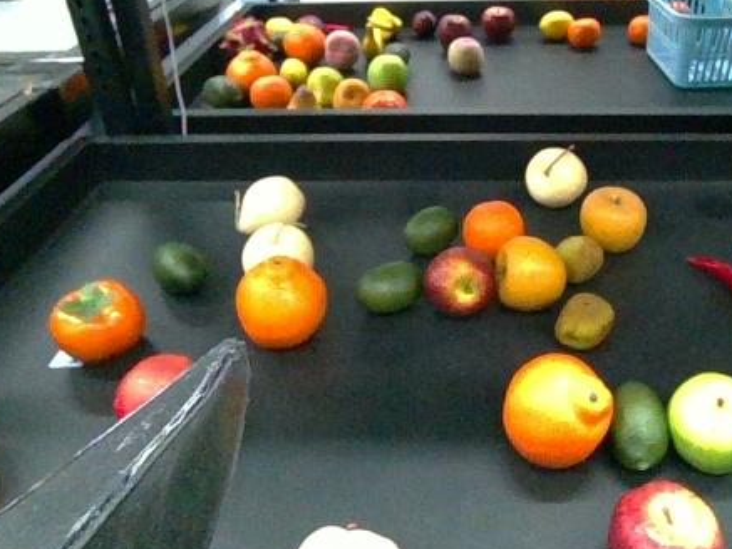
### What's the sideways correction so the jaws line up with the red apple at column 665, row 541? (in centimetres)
right 13.6

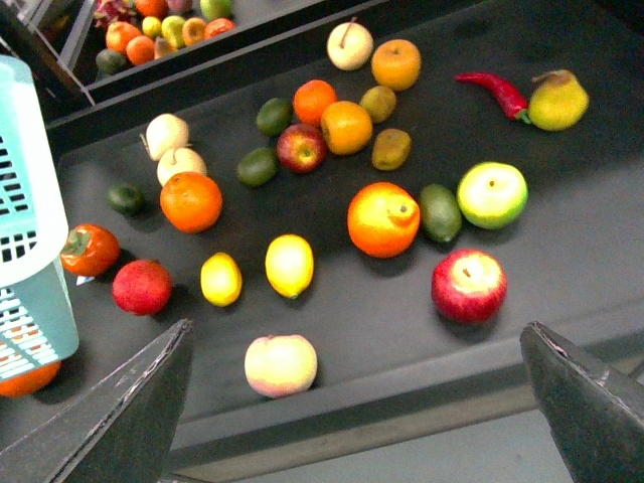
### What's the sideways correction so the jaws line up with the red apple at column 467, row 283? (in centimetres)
right 14.7

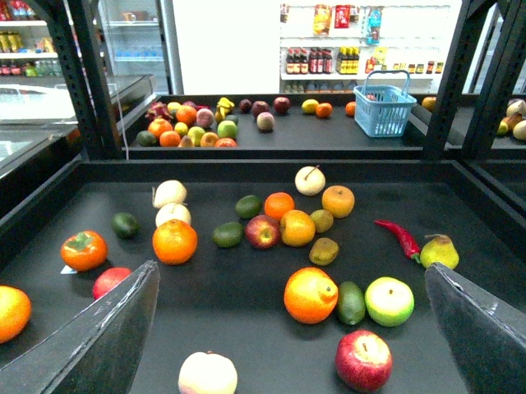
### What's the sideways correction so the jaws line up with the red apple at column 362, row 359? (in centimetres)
right 13.3

